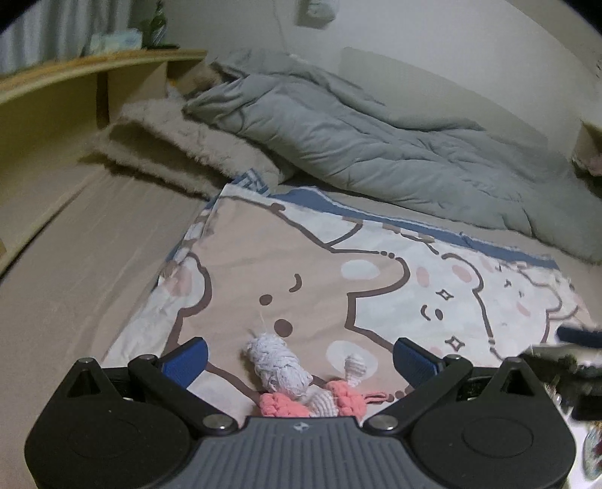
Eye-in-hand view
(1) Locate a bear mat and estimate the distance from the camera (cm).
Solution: (301, 271), 42.2 cm
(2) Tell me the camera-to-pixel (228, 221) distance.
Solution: 43.9 cm
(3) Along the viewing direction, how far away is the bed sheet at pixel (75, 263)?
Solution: 33.9 cm
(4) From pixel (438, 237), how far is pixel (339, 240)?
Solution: 24.4 cm
